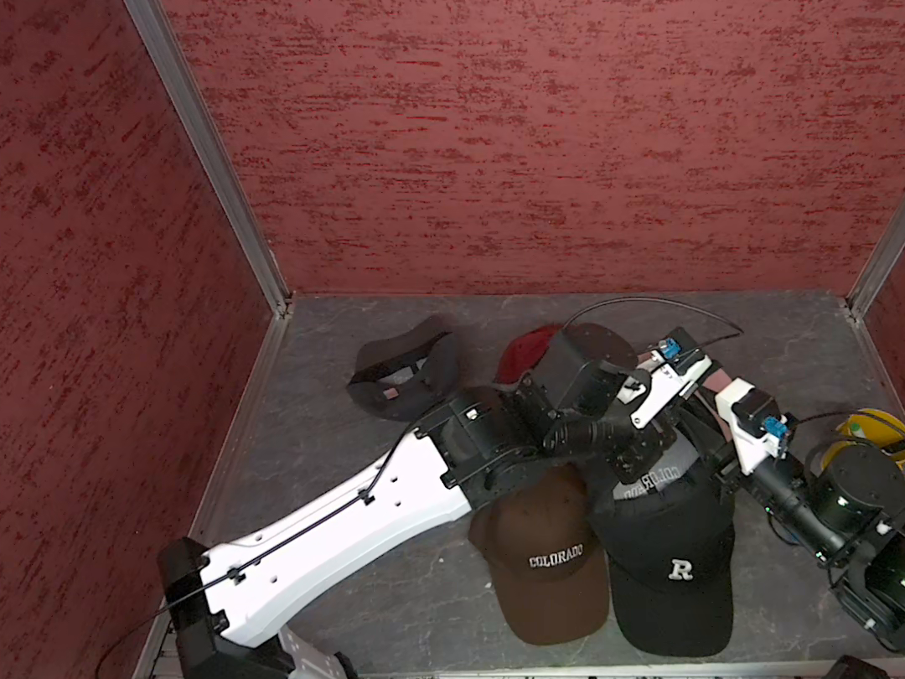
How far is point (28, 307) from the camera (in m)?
0.659
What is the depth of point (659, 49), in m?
0.876
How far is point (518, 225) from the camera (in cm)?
112.2
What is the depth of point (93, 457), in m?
0.757
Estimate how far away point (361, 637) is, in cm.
82.9
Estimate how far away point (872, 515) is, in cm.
48.6
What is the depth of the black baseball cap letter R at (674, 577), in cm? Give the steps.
Actual span ~ 18.1 cm
Edges: (613, 577), (736, 577)
Span in pixels = 736 - 613 = 123 px
Focal length ~ 610 px
Distance = focal length * actual span / span in pixels = 610 * 18.1 / 123 = 89.8 cm
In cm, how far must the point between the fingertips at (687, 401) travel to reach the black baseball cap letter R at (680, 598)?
34.7
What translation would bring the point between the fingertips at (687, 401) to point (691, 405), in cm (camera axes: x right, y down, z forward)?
-0.2, 0.3, -2.5
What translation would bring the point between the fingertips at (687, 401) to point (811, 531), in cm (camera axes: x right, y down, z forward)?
8.6, 10.9, -11.1
